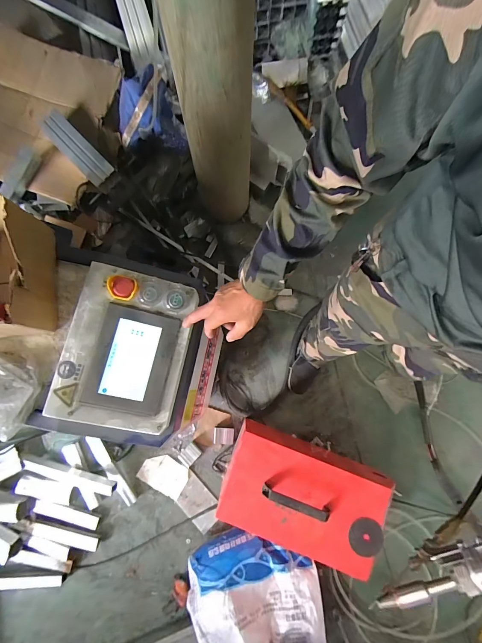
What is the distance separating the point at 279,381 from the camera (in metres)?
1.253

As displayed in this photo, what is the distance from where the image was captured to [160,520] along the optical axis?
3.780ft

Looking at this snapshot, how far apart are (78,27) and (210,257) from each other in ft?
3.474

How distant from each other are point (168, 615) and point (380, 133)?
1486 millimetres

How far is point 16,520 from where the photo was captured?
1.087 metres

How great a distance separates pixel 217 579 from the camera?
98.9 cm

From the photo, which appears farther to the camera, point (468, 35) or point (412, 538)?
point (412, 538)

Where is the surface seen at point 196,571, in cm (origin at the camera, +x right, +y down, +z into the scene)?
(-15.0, 84.6, 102.1)

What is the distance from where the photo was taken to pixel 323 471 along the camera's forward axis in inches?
34.01

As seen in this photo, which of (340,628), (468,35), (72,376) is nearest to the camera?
(468,35)

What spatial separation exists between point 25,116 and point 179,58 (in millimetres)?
776

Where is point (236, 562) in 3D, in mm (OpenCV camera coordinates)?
(-16, 808, 1012)

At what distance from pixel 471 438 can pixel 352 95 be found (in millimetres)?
1363

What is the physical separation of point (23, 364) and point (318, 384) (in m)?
1.019

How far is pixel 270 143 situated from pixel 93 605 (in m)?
1.934

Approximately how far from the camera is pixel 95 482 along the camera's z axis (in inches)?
41.82

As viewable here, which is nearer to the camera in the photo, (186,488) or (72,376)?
(72,376)

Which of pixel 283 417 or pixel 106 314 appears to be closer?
pixel 106 314

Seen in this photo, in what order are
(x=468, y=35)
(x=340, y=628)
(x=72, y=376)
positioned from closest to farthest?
(x=468, y=35) < (x=72, y=376) < (x=340, y=628)

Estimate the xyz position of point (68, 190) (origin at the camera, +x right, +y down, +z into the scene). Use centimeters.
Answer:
(-65.9, -49.7, 115.0)

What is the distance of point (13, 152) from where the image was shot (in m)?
1.109

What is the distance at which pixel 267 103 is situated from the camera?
1.327 m

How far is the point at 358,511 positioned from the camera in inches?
33.30
